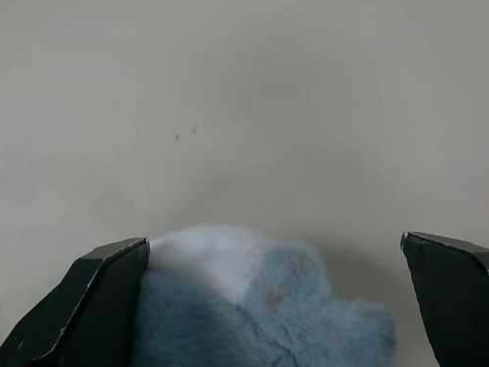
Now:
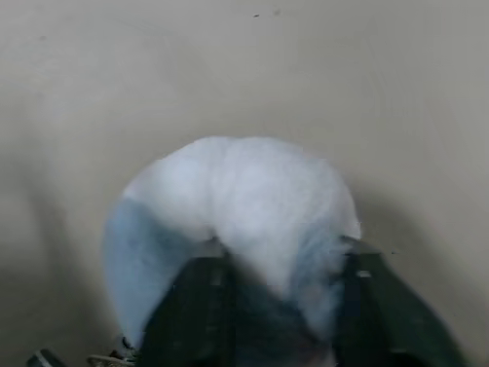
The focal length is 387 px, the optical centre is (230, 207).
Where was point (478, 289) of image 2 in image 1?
hidden
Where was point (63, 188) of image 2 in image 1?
hidden
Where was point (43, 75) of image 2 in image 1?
out of view
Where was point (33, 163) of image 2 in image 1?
out of view
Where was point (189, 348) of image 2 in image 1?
on the gripper
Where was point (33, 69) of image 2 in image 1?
out of view
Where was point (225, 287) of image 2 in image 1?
on the gripper
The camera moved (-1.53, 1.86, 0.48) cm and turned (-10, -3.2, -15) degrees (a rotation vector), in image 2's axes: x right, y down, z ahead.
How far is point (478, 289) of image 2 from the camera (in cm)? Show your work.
In image 1: hidden, so can't triangulate
Depth by eye ≈ 13.0 cm
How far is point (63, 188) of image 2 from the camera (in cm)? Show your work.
In image 1: hidden, so can't triangulate
Depth by eye ≈ 16.0 cm
